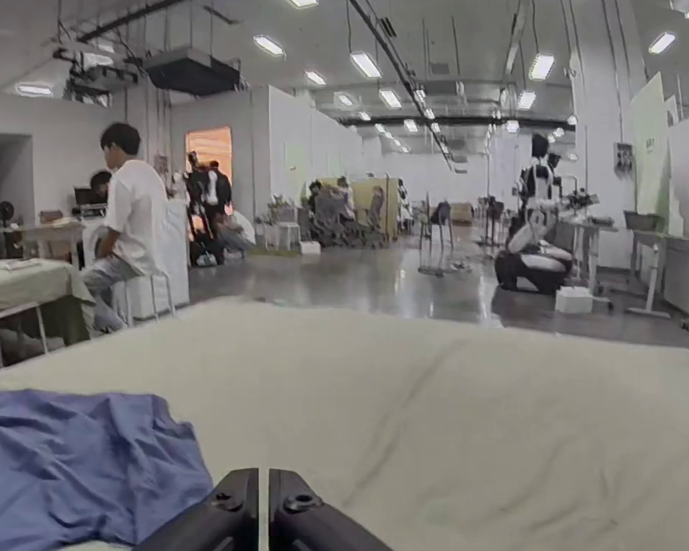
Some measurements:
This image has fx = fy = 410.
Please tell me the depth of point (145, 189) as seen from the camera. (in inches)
It's 74.5 in away.
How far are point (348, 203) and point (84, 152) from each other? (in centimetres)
It's about 512.8 cm.
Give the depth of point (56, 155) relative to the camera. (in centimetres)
It's about 599.4 cm away.
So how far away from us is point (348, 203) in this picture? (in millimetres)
Roughly 7280 mm from the viewpoint.
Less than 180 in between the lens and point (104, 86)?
No
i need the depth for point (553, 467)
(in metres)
Close to 0.466 m.
